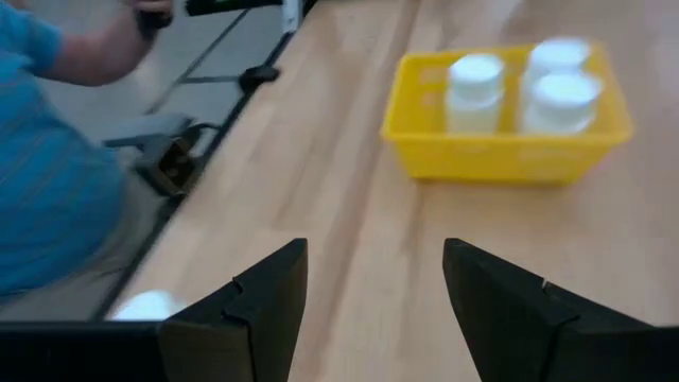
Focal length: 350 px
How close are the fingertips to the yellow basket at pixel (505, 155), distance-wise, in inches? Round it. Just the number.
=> 7
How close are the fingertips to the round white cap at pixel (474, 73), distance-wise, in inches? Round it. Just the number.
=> 8
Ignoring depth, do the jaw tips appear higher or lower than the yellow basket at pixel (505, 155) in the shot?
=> lower
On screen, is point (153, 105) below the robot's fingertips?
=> no
